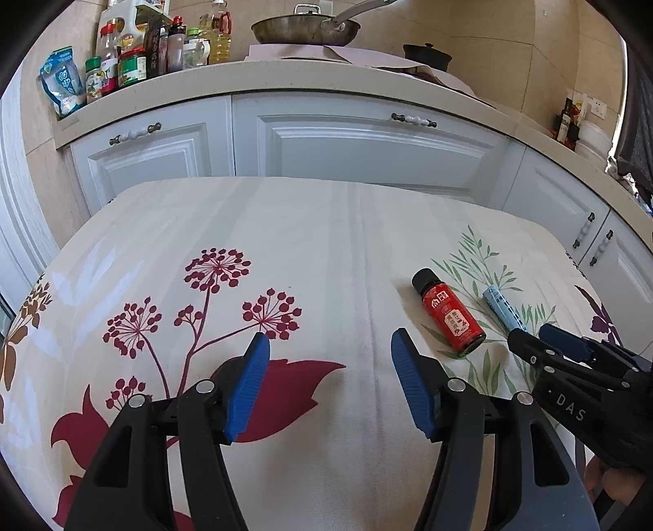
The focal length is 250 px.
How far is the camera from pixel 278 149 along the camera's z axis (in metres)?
0.461

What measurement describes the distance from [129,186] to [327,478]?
0.576 meters

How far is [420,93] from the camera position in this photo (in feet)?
1.367

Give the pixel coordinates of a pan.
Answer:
(306, 29)

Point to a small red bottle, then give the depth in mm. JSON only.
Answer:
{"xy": [453, 319], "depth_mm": 148}

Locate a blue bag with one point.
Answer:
(61, 82)

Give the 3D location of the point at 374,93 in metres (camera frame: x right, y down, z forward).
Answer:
(0.089, -0.364, 0.404)

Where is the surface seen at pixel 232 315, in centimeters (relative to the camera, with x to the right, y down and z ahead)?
(-6.6, 2.8, 15.9)

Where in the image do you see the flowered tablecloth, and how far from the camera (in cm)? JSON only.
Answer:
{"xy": [326, 244], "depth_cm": 22.2}

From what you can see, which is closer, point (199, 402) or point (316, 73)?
point (199, 402)

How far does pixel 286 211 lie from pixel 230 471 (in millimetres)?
236

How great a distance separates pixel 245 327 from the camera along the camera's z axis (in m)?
0.154

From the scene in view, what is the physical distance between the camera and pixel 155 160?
36.7cm

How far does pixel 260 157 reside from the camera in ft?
1.518

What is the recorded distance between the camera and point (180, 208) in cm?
25.5

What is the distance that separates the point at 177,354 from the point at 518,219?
48.3cm

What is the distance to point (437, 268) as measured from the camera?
21.3 centimetres

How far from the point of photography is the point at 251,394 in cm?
8.8

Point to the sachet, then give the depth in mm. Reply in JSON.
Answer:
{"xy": [500, 306], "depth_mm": 170}

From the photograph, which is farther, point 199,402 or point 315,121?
point 315,121

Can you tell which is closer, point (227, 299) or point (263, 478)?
point (263, 478)

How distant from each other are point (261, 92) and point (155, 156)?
0.240 meters
